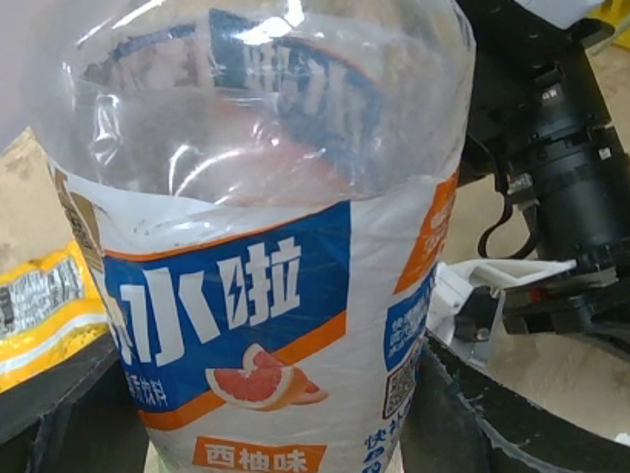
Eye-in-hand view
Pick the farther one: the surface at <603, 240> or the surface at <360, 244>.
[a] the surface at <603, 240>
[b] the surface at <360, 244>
a
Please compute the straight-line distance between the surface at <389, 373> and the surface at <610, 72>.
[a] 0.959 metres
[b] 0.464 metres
b
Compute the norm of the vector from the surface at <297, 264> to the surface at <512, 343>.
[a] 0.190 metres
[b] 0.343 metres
b
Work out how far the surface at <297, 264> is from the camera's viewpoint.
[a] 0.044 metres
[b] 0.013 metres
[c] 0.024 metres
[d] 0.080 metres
d
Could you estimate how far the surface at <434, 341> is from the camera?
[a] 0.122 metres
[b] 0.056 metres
a
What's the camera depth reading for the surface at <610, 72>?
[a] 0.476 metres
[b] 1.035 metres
a
